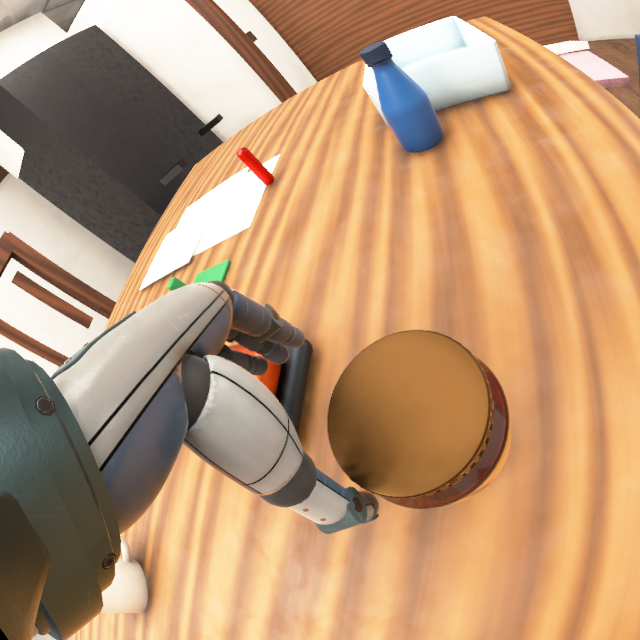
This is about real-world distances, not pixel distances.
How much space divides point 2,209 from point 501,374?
2824 mm

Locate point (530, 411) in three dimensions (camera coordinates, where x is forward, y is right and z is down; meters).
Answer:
(0.158, 0.129, 0.056)

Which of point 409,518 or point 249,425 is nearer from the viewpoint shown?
point 249,425

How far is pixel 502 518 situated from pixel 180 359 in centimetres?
18.8

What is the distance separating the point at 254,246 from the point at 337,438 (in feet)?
1.206

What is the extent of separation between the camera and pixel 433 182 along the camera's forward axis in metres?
0.298

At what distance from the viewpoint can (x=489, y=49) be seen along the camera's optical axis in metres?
0.253

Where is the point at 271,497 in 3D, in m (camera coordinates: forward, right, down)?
(0.090, -0.016, 0.057)

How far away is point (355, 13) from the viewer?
153.3 centimetres

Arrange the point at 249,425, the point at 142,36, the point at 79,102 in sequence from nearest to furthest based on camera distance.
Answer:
the point at 249,425, the point at 79,102, the point at 142,36

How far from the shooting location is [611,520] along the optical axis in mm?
95

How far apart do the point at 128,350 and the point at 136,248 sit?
2.162 m

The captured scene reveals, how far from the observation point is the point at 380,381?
13.1 cm

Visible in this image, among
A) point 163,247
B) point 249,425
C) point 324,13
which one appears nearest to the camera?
point 249,425

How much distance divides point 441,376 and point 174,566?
349mm

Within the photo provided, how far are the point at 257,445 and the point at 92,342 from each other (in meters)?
0.053

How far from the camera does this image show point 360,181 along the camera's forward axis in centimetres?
37.3

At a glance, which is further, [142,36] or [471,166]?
[142,36]

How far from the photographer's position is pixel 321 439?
0.771ft

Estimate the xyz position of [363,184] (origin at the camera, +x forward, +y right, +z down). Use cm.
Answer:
(36.6, 5.4, -16.9)

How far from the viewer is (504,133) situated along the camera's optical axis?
0.271 metres

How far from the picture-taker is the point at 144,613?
22.9 centimetres

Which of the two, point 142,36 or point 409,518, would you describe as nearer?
point 409,518
